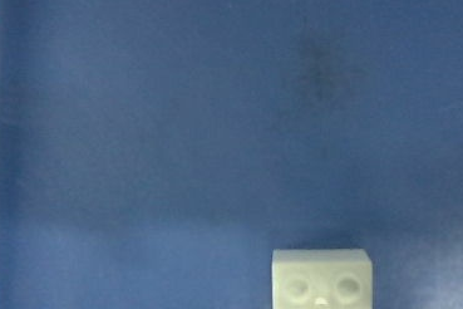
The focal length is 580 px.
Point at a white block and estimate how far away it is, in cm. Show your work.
Pixel: (320, 287)
Edge pixels: (274, 303), (370, 303)
Size in the image = 370 − 274 = 96 px
Real size ≈ 3.0 cm
Depth = focal length × real size ÷ size in the image = 580 × 3.0 ÷ 96 = 18.1 cm
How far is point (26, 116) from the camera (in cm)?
20.0
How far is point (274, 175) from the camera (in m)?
0.197
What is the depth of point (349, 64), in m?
0.191
